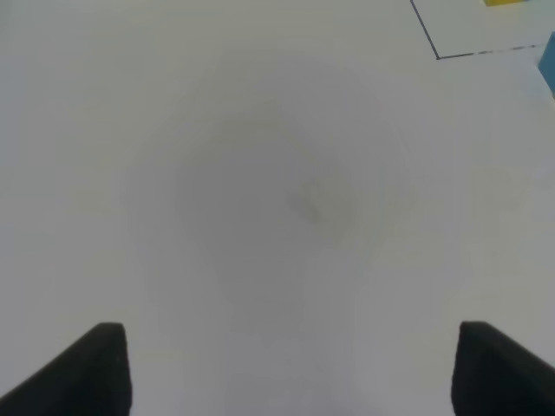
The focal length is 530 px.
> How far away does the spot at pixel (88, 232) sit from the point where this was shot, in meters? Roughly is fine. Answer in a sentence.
Along the camera's viewing axis, the spot at pixel (88, 232) is 0.42m out.
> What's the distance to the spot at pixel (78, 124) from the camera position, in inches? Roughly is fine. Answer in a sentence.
The range from the camera to the spot at pixel (78, 124) is 19in.
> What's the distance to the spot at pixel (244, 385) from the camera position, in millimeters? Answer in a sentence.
Measured from the camera, the spot at pixel (244, 385) is 344mm away.
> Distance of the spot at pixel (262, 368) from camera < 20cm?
no
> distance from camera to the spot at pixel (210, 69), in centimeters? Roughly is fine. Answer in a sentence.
The camera sees the spot at pixel (210, 69) at a depth of 52cm.
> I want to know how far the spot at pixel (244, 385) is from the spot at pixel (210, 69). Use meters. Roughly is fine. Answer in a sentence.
The vector from the spot at pixel (244, 385) to the spot at pixel (210, 69) has a length of 0.31m.
